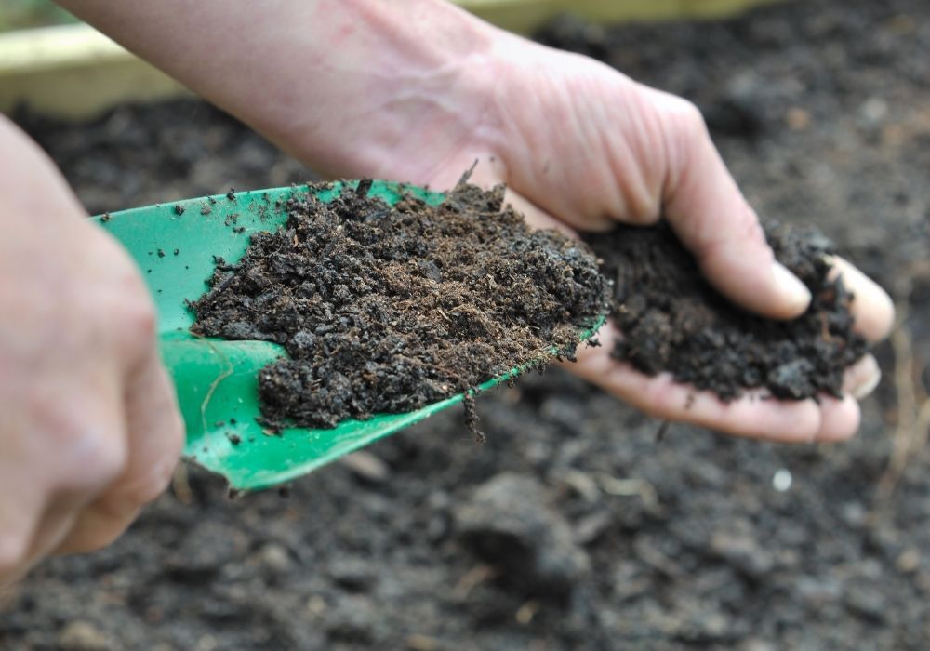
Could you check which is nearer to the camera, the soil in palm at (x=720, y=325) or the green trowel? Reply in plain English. That would be the green trowel.
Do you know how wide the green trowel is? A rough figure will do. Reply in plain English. It's about 76 millimetres across.
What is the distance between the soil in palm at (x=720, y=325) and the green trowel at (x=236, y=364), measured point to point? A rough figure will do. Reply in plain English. ~180 millimetres
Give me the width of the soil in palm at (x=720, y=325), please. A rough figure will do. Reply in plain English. Probably around 58 millimetres.
